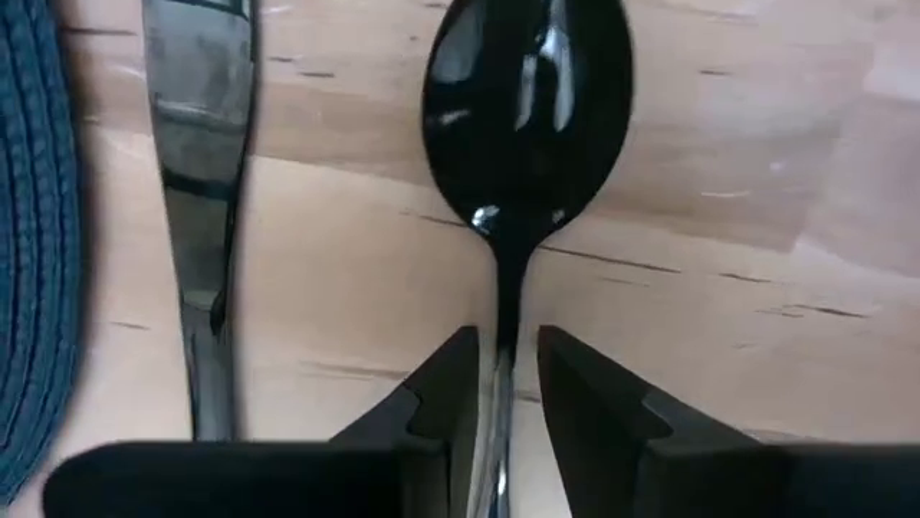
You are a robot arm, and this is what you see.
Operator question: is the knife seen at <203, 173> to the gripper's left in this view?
yes
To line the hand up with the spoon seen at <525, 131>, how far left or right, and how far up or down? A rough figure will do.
right: 0 cm, then up: 5 cm
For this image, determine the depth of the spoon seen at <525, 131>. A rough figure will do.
9 cm
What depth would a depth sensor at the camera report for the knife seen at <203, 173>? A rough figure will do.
10 cm
